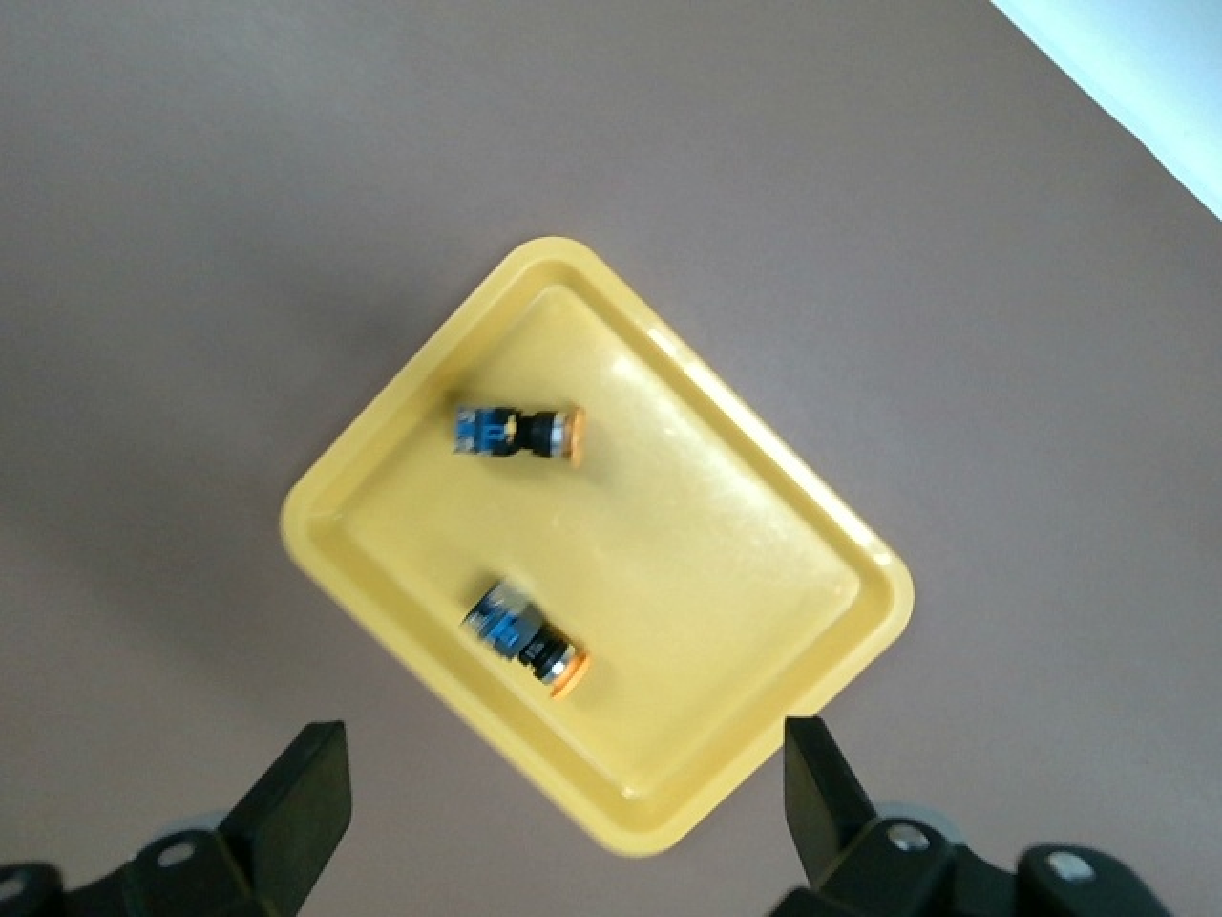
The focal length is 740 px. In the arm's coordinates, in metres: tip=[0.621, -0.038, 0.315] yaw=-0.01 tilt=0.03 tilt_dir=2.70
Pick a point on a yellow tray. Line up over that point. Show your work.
Yellow tray: at (722, 591)
Spot straight below the gripper: (608, 504)
Error right in the picture ≈ 0.074 m
Error up in the picture ≈ -0.057 m
Picture right, in the arm's axes = (cos(yaw), sin(yaw)) = (cos(-0.01), sin(-0.01)) = (1.000, -0.010)
Picture up, in the arm's axes = (-sin(yaw), cos(yaw)) = (0.010, 1.000)
Move = error right · picture right + error up · picture up = 0.074 · (1.000, -0.010) + (-0.057) · (0.010, 1.000) = (0.073, -0.058) m
New position = tip + move = (0.621, -0.038) + (0.073, -0.058) = (0.694, -0.096) m
Distance to move = √(0.073² + (-0.058)²) = 0.093 m
Lined up before moving (within 0.02 m)? 0.093 ≥ 0.02, so no
